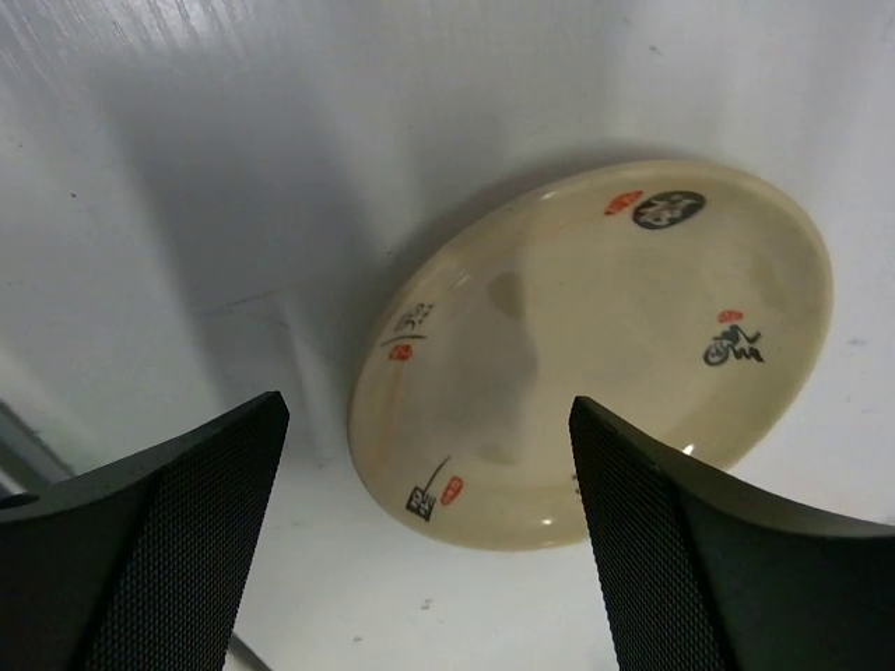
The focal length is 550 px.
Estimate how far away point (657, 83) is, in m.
0.127
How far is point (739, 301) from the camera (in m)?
0.164
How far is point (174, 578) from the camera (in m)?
0.091
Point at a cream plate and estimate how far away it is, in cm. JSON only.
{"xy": [660, 290], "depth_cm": 15.6}
